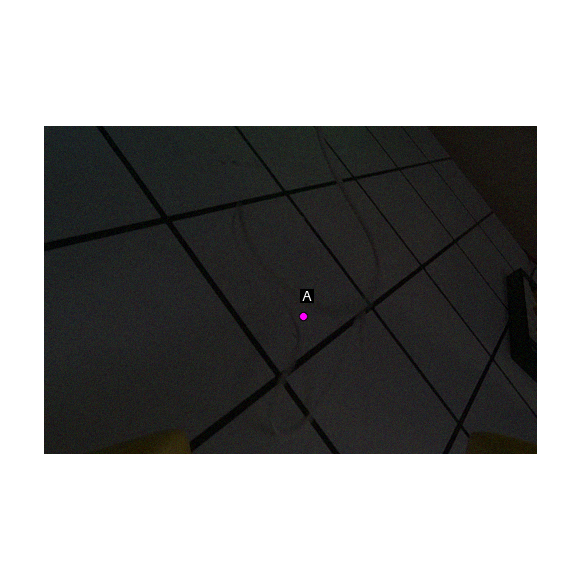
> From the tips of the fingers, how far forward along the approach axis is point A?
About 132 millimeters
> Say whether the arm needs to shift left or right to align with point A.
Left
